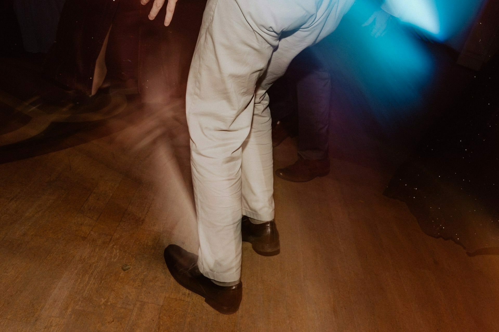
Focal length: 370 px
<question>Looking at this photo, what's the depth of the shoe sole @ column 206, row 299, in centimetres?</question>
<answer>about 108.9 cm</answer>
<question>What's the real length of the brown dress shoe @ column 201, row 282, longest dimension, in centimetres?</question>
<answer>about 27.4 cm</answer>
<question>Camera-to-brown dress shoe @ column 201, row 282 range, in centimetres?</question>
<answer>about 108.1 cm</answer>
